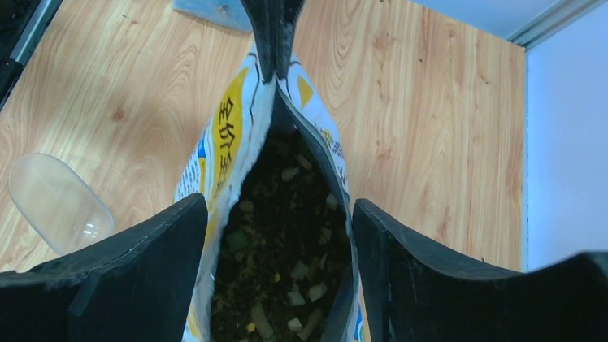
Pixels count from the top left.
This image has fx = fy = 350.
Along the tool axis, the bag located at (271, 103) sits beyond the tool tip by 5.2 cm.
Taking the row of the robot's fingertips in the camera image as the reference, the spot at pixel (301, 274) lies below it.
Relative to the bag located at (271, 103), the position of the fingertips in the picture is lower.
